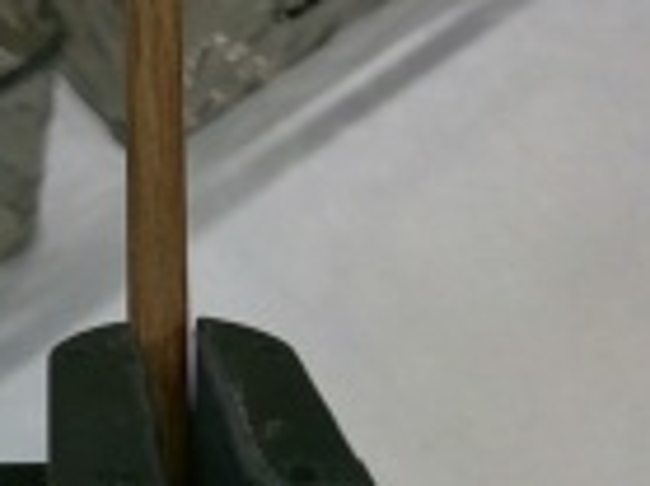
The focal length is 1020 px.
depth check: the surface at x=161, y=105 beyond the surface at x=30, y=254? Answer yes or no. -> No
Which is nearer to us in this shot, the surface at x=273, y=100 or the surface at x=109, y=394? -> The closer one is the surface at x=109, y=394.
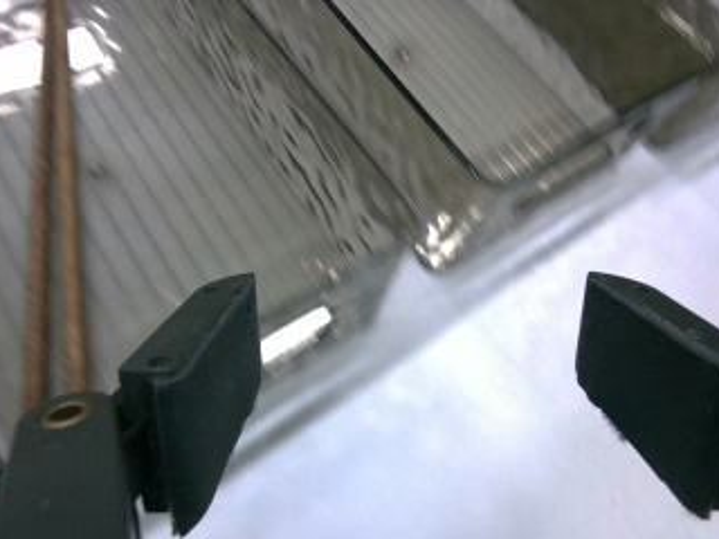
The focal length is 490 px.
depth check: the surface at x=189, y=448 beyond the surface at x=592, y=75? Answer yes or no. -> No
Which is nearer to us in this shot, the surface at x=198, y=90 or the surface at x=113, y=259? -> The closer one is the surface at x=113, y=259.
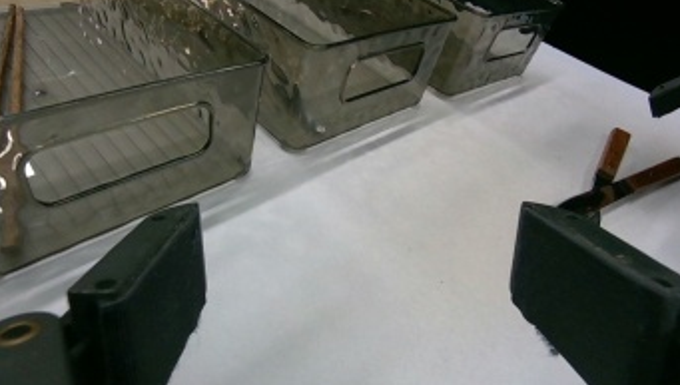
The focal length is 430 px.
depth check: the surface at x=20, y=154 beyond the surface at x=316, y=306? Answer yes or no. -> No
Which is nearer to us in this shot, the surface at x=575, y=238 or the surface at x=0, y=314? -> The closer one is the surface at x=575, y=238.
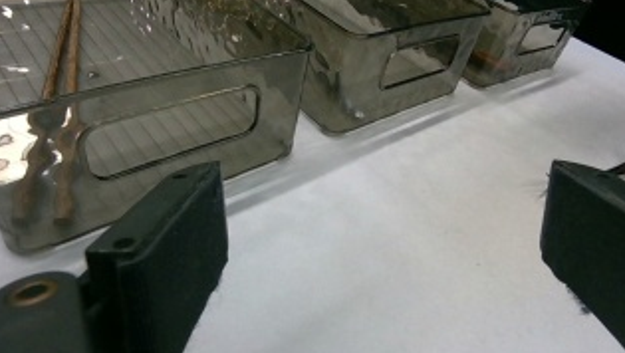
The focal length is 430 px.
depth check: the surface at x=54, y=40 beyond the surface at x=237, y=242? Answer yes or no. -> Yes
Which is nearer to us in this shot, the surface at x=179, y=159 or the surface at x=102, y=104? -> The closer one is the surface at x=102, y=104.
